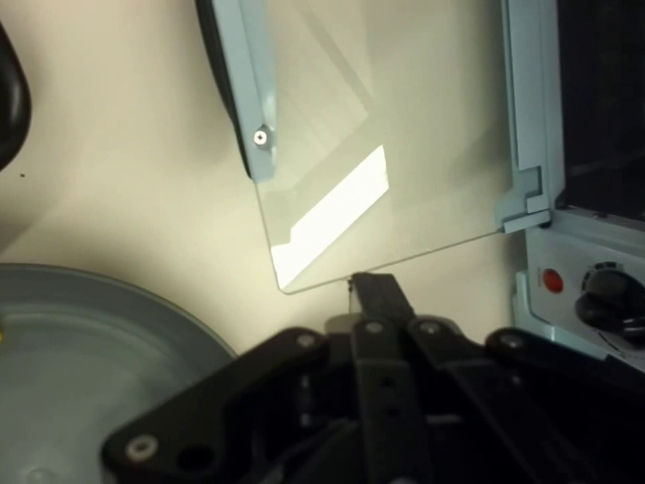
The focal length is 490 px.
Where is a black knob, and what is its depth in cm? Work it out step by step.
Pixel: (619, 308)
Opposite edges: (610, 333), (636, 279)
Size in pixels = √((636 - 610)² + (333 - 279)²) = 60 px
Actual size ≈ 2.7 cm
Depth = focal length × actual size / size in pixels = 490 × 2.7 / 60 = 22.1 cm
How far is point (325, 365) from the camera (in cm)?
12.0
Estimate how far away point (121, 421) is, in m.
0.268
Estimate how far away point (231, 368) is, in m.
0.110
